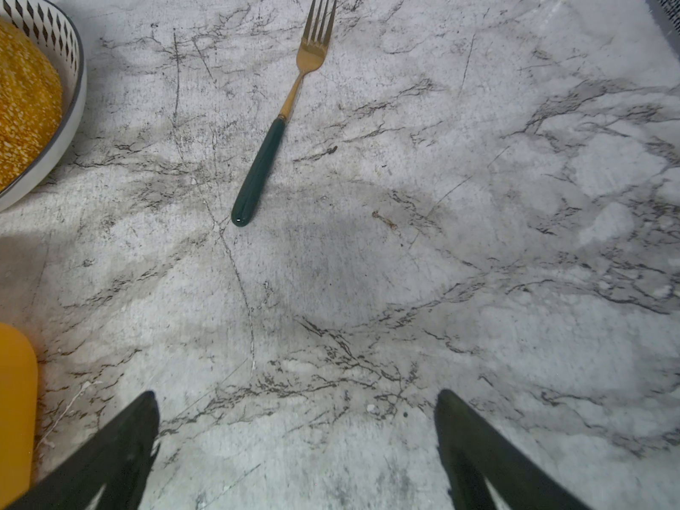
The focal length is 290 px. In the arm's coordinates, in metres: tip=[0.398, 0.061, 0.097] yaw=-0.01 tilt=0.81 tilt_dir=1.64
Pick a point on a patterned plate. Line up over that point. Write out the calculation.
Patterned plate: pixel (75, 100)
Going straight down, the gripper lands at: (311, 386)
Error right in the image ≈ -0.165 m
Error up in the image ≈ 0.175 m
Image right, in the arm's axes = (cos(yaw), sin(yaw)) = (cos(-0.01), sin(-0.01)) = (1.000, -0.010)
Image up, in the arm's axes = (-sin(yaw), cos(yaw)) = (0.010, 1.000)
Move = error right × image right + error up × image up = -0.165 × (1.000, -0.010) + 0.175 × (0.010, 1.000) = (-0.163, 0.177) m
Target = tip + move = (0.398, 0.061) + (-0.163, 0.177) = (0.235, 0.238) m
Length of the move = √((-0.163)² + 0.177²) = 0.241 m
Already lined up (within 0.02 m)? 0.241 ≥ 0.02, so no
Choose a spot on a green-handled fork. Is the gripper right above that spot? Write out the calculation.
Green-handled fork: pixel (266, 162)
Going straight down, the gripper lands at: (311, 386)
Error right in the image ≈ -0.031 m
Error up in the image ≈ 0.142 m
Image right, in the arm's axes = (cos(yaw), sin(yaw)) = (cos(-0.01), sin(-0.01)) = (1.000, -0.010)
Image up, in the arm's axes = (-sin(yaw), cos(yaw)) = (0.010, 1.000)
Move = error right × image right + error up × image up = -0.031 × (1.000, -0.010) + 0.142 × (0.010, 1.000) = (-0.030, 0.142) m
Target = tip + move = (0.398, 0.061) + (-0.030, 0.142) = (0.368, 0.203) m
Length of the move = √((-0.030)² + 0.142²) = 0.145 m
Lined up (within 0.02 m)? 0.145 ≥ 0.02, so no
